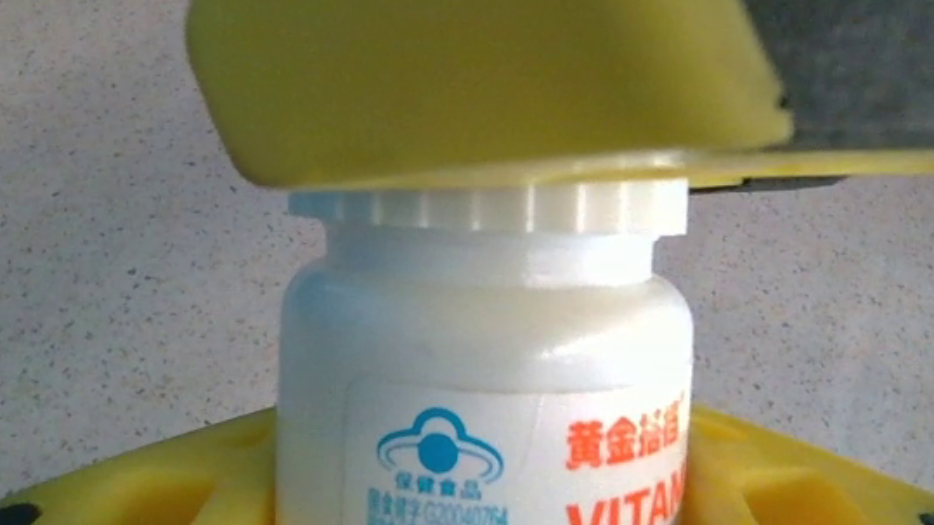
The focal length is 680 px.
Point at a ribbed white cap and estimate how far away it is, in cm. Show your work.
Location: (652, 208)
Edges: (290, 207), (687, 207)
Span in the image = 687 − 290 = 397 px
Real span ≈ 4.0 cm
Depth = focal length × real span / span in the image = 680 × 4.0 / 397 = 6.9 cm
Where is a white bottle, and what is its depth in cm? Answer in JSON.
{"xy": [486, 343], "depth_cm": 5.9}
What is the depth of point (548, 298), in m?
0.062
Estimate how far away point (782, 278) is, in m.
0.414
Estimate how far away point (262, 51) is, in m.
0.046
